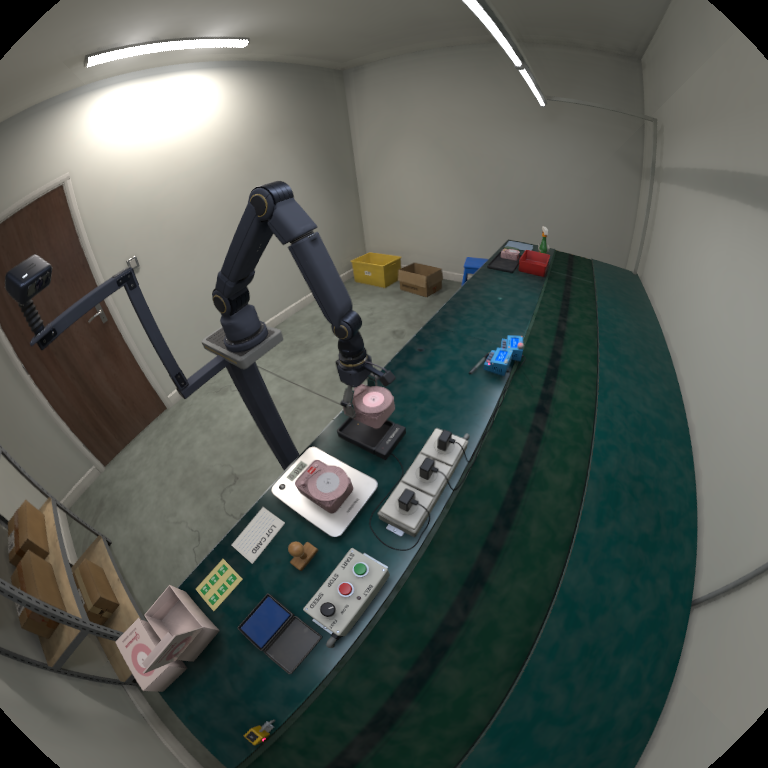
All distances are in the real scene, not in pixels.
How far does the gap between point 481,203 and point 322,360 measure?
2206 millimetres

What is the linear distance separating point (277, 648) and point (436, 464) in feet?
1.75

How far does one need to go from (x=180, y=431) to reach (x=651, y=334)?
3.01 metres

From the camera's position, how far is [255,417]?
3.493 feet

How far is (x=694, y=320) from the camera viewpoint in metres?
0.75

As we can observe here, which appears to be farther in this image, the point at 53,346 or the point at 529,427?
the point at 53,346

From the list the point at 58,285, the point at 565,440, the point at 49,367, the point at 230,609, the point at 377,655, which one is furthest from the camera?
the point at 49,367

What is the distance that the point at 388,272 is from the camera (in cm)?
322.6

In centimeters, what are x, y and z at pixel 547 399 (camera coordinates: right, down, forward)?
(50.2, 4.8, 83.6)

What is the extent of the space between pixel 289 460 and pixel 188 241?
1.91 m

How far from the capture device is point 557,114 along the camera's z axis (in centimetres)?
156.4

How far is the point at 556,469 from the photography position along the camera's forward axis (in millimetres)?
658

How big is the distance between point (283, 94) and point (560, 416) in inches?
131.49

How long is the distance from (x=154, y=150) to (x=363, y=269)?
252.6 cm

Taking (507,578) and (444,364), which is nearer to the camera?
(507,578)

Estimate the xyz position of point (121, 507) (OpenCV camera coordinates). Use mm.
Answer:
(-1805, 849, 1402)

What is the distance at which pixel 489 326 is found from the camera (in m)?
1.15

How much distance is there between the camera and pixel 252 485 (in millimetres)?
1553

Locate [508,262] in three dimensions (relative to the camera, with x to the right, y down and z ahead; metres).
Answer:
(0.781, -0.762, 1.686)

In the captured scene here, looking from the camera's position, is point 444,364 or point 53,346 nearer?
point 444,364

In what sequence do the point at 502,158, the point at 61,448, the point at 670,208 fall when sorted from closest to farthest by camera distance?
the point at 670,208
the point at 61,448
the point at 502,158

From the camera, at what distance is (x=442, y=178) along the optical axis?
2598 millimetres

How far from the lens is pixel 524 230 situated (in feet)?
8.21
